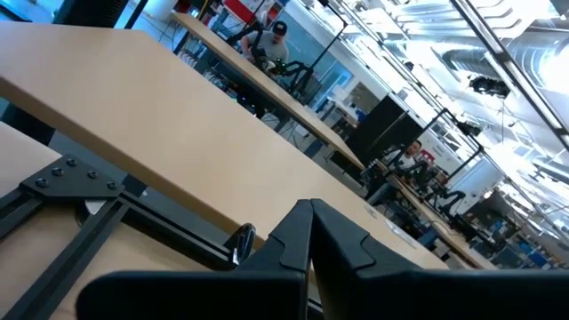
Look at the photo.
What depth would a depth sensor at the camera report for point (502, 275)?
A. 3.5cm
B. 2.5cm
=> A.
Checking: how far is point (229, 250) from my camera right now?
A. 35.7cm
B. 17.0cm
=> A.
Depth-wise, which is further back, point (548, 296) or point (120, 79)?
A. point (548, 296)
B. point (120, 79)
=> B.
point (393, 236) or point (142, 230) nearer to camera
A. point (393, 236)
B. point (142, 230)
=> B.
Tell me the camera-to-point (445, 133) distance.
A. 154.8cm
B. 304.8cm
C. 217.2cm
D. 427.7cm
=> D.
